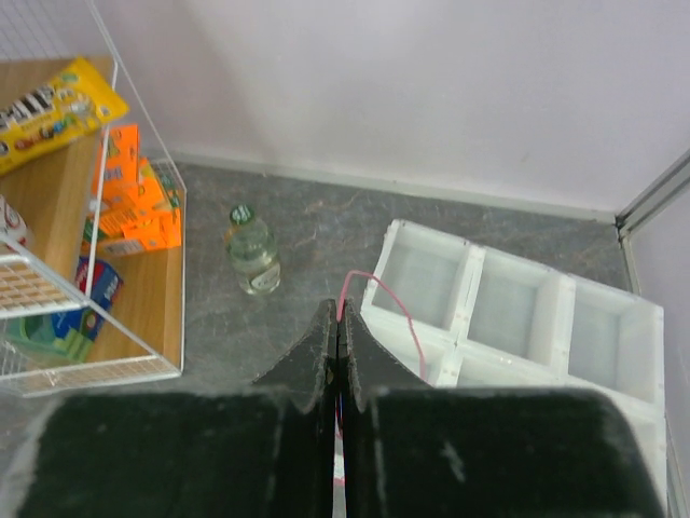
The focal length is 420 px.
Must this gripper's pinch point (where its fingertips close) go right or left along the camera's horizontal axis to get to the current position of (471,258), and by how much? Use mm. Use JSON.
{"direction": "right", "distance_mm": 171}

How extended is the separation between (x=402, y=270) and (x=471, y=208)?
17.0 centimetres

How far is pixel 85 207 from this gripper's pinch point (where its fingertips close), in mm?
320

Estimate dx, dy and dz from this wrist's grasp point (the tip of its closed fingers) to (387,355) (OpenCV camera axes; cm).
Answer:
(1.2, 0.4, -5.3)

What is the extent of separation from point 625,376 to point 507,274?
0.641ft

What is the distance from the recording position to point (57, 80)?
1.270 ft

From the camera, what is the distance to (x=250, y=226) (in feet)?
1.575

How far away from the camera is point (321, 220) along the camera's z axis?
26.27 inches

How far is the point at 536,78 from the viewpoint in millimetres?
524

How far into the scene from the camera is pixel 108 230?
0.562 metres

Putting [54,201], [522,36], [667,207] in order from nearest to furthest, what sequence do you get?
1. [54,201]
2. [522,36]
3. [667,207]

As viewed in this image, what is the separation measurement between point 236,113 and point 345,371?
634mm

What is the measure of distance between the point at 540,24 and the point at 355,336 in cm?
50.8

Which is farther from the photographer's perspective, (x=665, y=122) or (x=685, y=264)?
(x=685, y=264)

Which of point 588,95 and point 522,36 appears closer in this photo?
point 522,36

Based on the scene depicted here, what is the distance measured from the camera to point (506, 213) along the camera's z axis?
0.690 meters

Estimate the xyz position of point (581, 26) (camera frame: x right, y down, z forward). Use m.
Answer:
(0.265, -0.259, 0.463)

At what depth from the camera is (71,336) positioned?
49.7cm

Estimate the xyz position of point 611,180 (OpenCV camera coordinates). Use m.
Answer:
(0.422, -0.124, 0.655)

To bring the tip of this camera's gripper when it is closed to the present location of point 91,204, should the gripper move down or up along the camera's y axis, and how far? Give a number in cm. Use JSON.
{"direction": "up", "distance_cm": 6.8}

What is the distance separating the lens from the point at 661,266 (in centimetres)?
63.4

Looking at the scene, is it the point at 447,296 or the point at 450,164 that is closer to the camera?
the point at 447,296

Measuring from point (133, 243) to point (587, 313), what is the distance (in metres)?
0.656

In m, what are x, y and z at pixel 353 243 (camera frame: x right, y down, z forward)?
(0.015, -0.025, 0.649)

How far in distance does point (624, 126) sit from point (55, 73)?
0.690m

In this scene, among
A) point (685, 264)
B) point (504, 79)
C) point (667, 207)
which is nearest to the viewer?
point (504, 79)

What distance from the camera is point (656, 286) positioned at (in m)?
0.639
